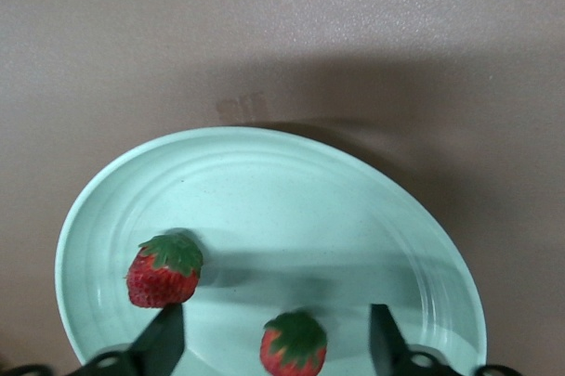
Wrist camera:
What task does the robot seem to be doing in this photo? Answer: Handling fruit on a dish
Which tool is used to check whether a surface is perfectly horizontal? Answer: A spirit level is used to check whether a surface is horizontal.
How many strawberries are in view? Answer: Two
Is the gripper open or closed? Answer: Open
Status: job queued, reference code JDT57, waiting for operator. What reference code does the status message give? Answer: The reference code is JDT57.
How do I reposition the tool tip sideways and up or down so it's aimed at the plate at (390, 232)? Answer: Right 2 inches, up 2 inches
